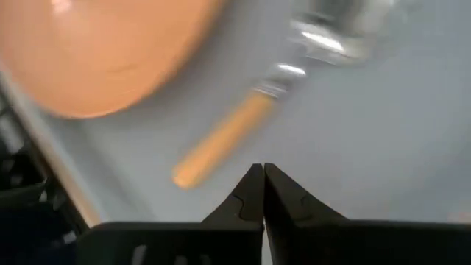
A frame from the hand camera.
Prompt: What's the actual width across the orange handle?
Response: ~1.9 cm

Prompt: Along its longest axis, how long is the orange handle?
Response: ~10.1 cm

